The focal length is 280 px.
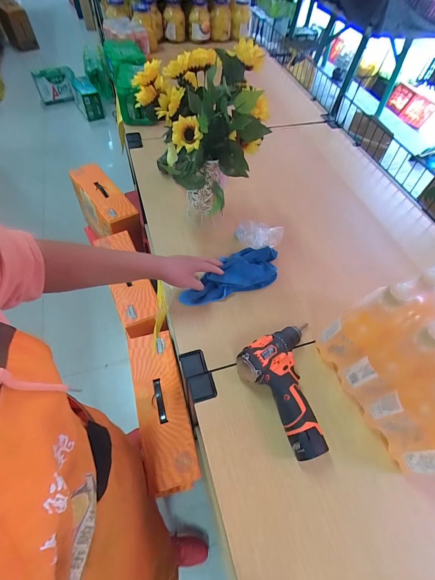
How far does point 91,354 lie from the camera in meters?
1.340

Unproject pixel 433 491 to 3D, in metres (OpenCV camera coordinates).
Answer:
(0.360, 0.336, 0.464)

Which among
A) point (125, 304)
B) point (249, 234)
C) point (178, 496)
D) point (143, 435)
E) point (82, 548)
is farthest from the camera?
point (178, 496)

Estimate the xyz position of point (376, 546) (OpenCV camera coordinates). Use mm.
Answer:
(235, 378, 412)

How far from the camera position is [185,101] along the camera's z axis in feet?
1.716

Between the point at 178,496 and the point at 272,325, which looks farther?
the point at 178,496

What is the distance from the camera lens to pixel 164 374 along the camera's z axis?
2.623 feet

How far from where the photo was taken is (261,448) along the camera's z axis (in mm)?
468

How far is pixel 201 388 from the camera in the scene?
1.691 feet

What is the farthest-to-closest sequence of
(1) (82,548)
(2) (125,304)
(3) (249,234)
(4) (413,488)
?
(2) (125,304) > (3) (249,234) > (4) (413,488) > (1) (82,548)

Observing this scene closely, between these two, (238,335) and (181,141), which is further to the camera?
(238,335)

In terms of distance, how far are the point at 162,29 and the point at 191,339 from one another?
1.512m

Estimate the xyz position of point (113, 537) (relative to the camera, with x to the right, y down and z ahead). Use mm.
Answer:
(-131, 311, 351)

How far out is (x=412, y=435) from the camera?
41.9cm

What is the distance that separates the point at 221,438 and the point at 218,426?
1.8cm

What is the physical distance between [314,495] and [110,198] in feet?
3.904

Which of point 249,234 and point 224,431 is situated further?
point 249,234

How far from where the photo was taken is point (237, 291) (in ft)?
2.085

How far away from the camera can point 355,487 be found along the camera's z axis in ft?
1.482

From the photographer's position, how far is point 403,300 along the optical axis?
0.388 metres

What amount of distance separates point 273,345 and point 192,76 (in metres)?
0.530

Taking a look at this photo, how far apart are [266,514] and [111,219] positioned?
1.046 m

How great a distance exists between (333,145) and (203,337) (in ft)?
2.977
